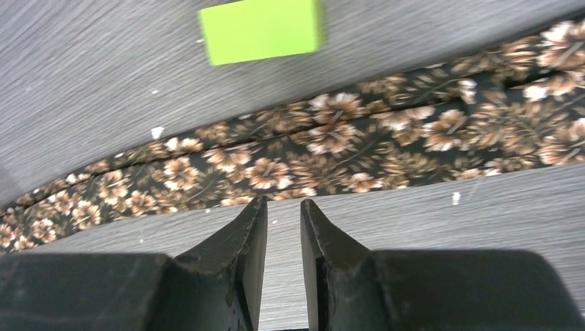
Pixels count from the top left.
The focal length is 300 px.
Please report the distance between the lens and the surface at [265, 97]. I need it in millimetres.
165
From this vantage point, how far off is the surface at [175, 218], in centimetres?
22.4
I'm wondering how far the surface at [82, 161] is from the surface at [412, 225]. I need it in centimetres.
23.5
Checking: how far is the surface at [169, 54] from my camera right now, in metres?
0.167
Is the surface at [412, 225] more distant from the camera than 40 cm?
nope
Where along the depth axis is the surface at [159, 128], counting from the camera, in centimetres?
19.0
